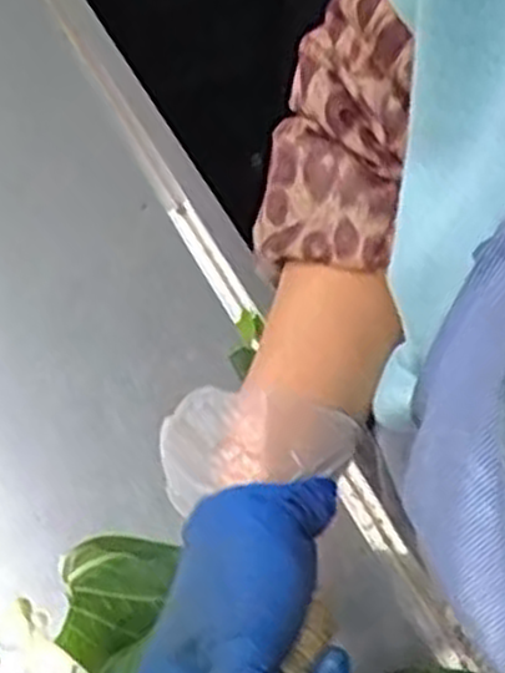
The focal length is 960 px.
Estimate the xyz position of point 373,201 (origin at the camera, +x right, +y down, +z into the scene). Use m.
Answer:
(0.049, -0.055, 0.403)

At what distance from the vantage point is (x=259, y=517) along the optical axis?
0.34 metres

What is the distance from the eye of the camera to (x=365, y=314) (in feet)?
1.29

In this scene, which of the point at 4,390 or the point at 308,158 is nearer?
the point at 308,158

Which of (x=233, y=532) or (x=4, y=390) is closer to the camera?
(x=233, y=532)

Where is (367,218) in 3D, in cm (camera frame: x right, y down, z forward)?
(4.6, -4.7, 40.2)

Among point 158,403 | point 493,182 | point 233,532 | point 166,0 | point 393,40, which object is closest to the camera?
point 493,182

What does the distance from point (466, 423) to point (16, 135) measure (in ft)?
2.19

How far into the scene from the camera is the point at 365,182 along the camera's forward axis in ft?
1.33

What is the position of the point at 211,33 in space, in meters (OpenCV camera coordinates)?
(-0.062, -0.438, 1.439)

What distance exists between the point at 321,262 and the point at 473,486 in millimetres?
137

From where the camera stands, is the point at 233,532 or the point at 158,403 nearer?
the point at 233,532

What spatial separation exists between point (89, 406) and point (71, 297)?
87 millimetres

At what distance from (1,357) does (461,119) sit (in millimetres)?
367

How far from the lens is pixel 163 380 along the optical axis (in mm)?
580

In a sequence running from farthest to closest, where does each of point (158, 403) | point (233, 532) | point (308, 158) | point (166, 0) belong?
1. point (166, 0)
2. point (158, 403)
3. point (308, 158)
4. point (233, 532)

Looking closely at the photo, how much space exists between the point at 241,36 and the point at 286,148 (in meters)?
1.11

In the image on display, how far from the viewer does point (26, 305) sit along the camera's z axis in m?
0.61

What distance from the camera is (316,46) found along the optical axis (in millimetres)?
421

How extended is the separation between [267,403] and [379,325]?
0.07 meters

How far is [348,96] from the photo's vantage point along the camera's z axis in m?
0.41

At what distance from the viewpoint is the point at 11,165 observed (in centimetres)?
88.9

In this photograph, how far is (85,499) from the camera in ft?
1.75
